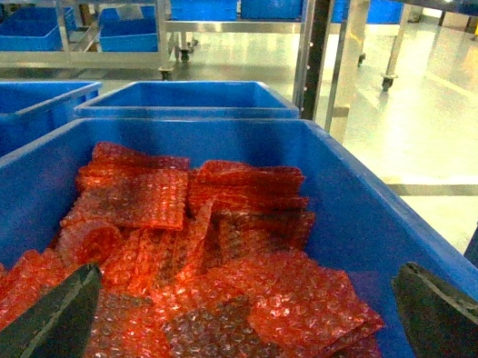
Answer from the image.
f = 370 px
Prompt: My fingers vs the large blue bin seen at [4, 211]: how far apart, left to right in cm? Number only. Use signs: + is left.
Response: +20.2

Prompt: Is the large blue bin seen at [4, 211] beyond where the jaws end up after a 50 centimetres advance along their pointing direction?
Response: nope

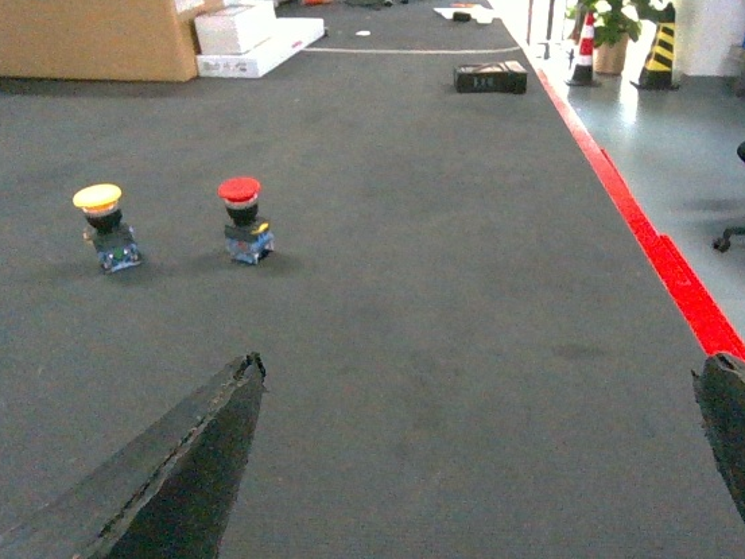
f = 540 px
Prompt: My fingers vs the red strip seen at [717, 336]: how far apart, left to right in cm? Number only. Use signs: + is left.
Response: -23.0

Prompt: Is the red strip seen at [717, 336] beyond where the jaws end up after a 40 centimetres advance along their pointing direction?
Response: nope

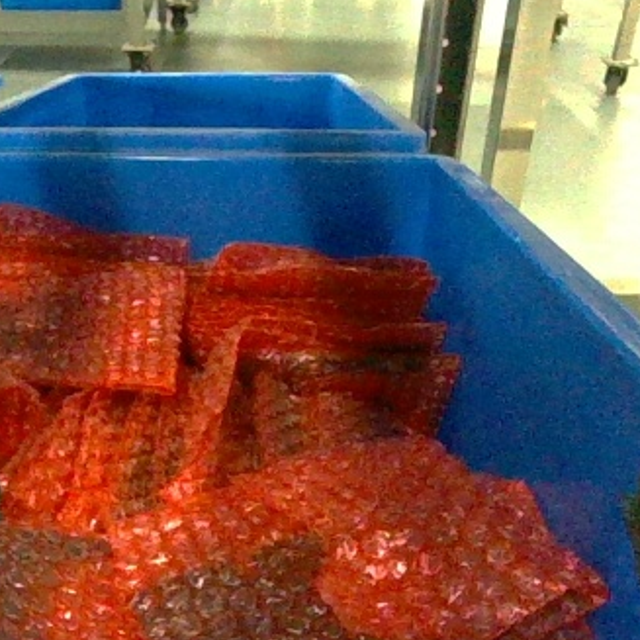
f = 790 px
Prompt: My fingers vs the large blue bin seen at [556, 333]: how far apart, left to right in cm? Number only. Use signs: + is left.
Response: -11.2

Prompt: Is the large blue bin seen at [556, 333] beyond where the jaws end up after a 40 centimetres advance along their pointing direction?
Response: nope

